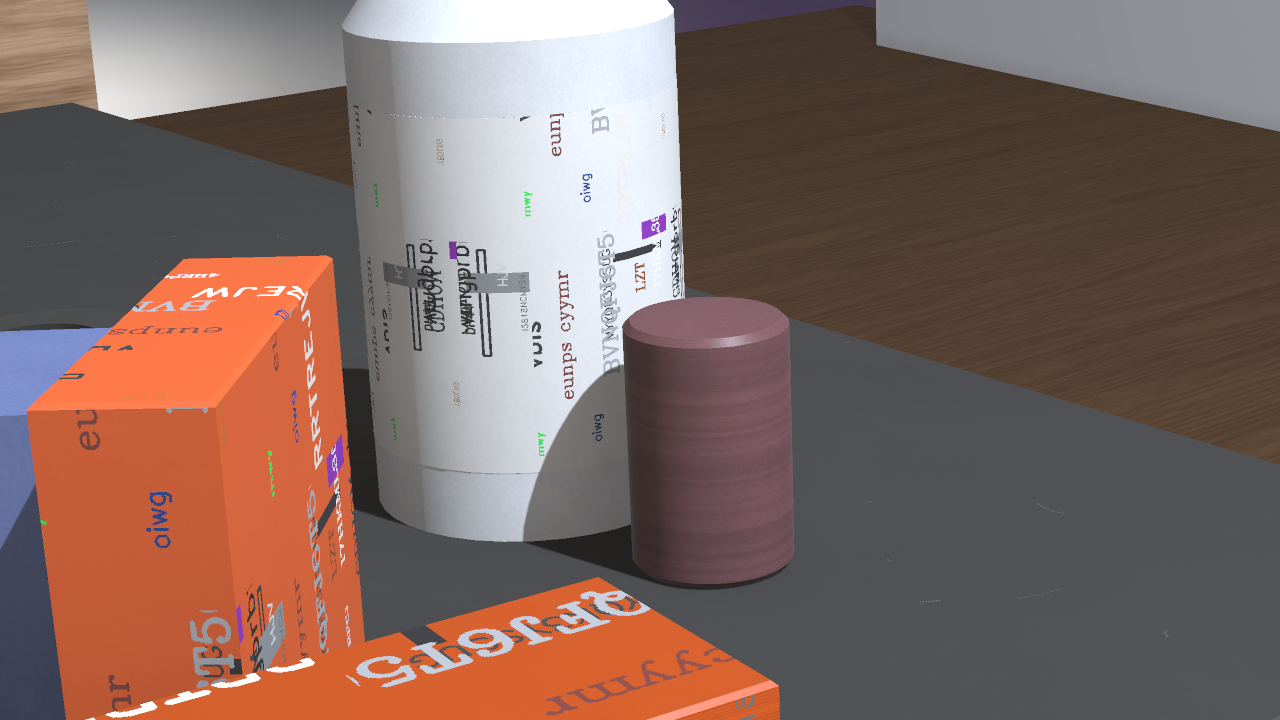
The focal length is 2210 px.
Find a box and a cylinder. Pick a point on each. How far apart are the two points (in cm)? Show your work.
Box: pixel (200, 486), depth ≈ 30.8 cm
Cylinder: pixel (709, 440), depth ≈ 41.7 cm
Offset in the image plane ≈ 7.5 cm
Depth offset = 41.7 - 30.8 = 10.9 cm
Total distance = √(offset in the image plane² + depth offset²) = √(7.5² + 10.9²) = 13.2 cm
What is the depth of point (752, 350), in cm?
41.5
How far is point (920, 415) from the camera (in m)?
0.522
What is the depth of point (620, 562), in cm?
44.2
